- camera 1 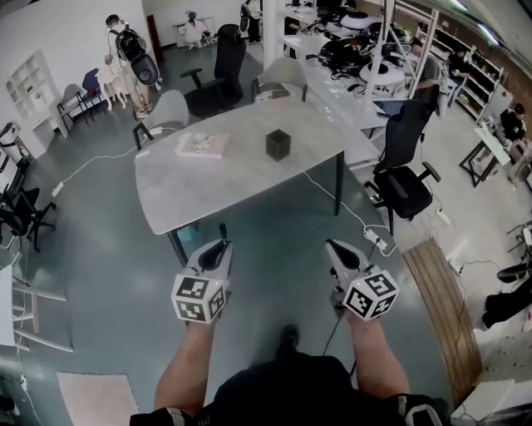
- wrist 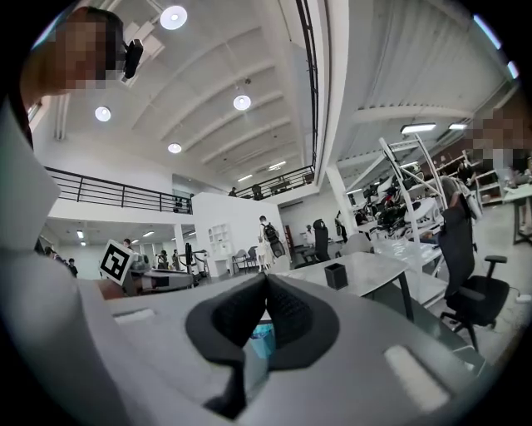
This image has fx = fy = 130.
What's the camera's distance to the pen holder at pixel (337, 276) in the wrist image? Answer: 0.58 m.
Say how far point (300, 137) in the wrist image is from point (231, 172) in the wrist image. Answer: 5.34 m.
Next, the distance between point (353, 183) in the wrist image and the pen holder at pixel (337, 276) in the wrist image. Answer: 2.08 m.
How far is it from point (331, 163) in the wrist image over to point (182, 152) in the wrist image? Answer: 7.26 m.
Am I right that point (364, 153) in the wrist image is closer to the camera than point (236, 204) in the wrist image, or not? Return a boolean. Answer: True
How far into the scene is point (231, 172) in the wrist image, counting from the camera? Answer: 8.67 m.
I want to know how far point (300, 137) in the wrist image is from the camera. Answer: 5.42 m.
